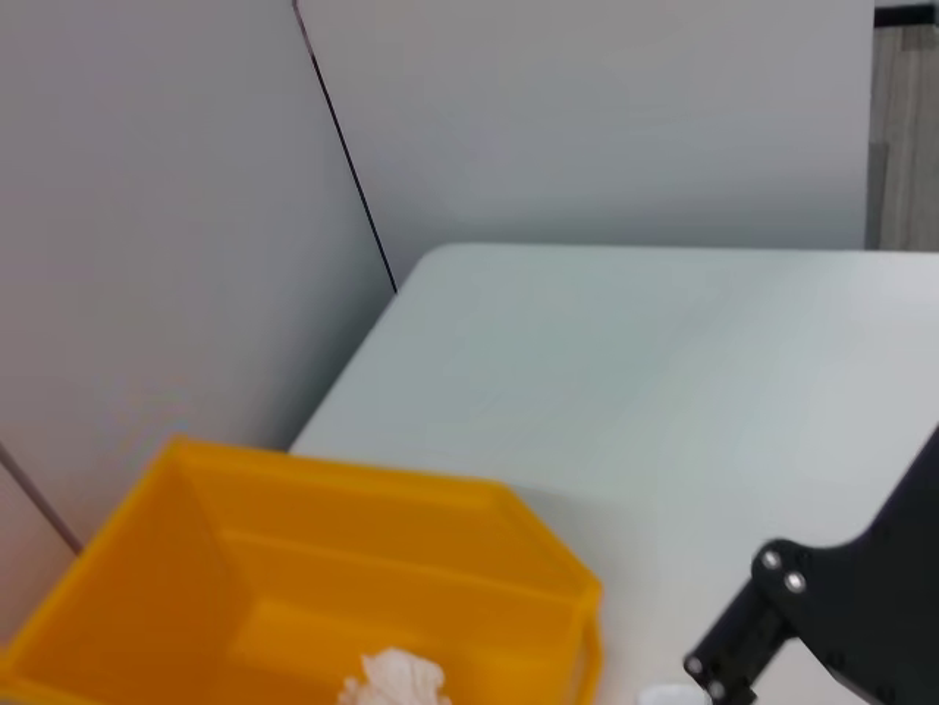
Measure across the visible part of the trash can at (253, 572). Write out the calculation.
True size ≈ 23.2 cm
Opposite edges: (68, 572), (590, 572)
Apparent size = 590 − 68 = 522 px
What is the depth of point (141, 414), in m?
0.52
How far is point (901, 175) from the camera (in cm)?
177.4
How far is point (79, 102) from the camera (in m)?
0.48
